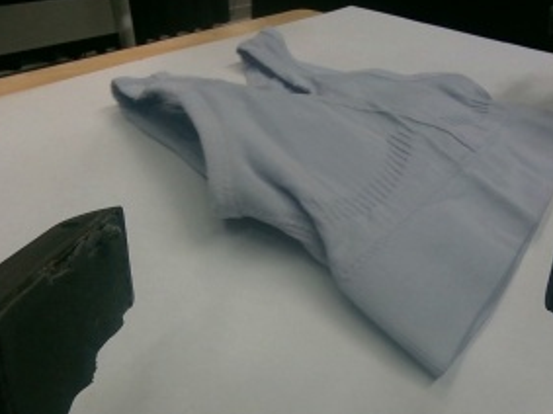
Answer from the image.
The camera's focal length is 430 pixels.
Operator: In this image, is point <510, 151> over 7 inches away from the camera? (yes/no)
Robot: yes
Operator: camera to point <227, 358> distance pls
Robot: 17.8 centimeters, roughly.
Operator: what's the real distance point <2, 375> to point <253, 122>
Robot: It's about 20.5 centimeters.
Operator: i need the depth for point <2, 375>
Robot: About 5.8 centimeters from the camera.
